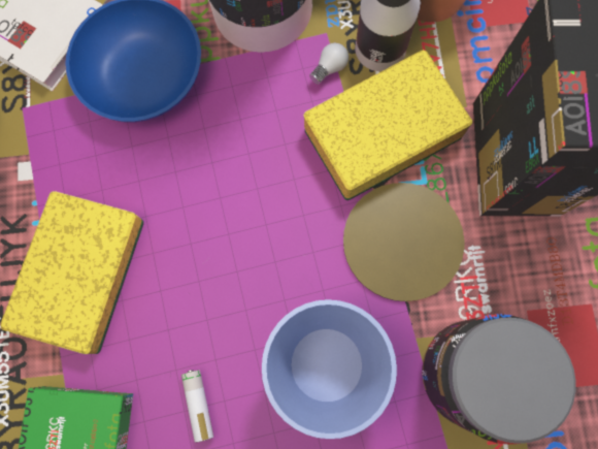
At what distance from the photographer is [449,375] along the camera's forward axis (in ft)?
1.213

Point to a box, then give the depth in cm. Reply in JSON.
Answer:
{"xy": [577, 100], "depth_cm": 31.9}

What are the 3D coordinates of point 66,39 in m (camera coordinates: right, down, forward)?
(-0.199, -0.158, 0.499)

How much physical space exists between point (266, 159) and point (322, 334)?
150mm

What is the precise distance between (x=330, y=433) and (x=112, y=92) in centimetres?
33.0

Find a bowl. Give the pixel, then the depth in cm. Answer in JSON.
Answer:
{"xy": [133, 59], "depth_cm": 50.8}

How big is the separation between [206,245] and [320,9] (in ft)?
0.755

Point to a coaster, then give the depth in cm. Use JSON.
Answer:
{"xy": [403, 242], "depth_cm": 46.8}

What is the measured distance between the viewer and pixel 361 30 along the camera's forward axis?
0.464 meters

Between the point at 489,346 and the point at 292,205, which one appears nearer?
the point at 489,346

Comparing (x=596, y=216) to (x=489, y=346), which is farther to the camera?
(x=596, y=216)

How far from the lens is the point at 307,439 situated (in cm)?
44.2

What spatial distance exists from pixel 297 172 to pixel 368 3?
5.57 inches

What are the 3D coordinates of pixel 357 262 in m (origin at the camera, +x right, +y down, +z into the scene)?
(0.046, 0.030, 0.465)

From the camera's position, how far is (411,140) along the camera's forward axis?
1.485 ft

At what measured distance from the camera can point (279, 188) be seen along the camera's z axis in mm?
484

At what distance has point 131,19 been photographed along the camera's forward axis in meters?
0.504

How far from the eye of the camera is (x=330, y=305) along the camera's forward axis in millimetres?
383

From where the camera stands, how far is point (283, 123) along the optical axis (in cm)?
49.6
